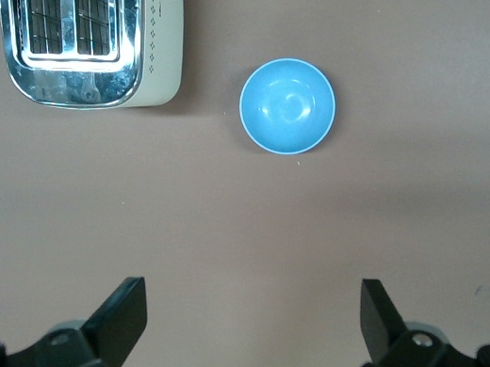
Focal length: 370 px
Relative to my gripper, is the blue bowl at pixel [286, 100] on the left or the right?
Right.
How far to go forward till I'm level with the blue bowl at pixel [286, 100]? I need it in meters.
Roughly 0.414 m.
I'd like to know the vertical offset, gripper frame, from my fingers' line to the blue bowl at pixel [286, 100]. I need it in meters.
0.124 m up.
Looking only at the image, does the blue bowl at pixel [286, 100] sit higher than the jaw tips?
Yes.
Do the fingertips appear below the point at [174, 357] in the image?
No.
